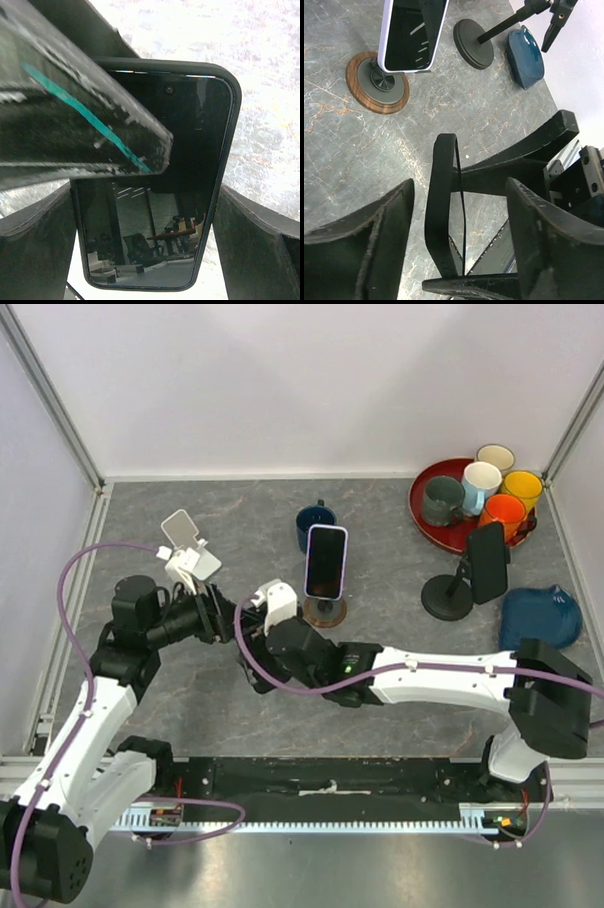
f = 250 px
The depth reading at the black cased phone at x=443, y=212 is 4.9 inches.
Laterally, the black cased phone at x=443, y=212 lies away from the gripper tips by 0.3 inches to the left.
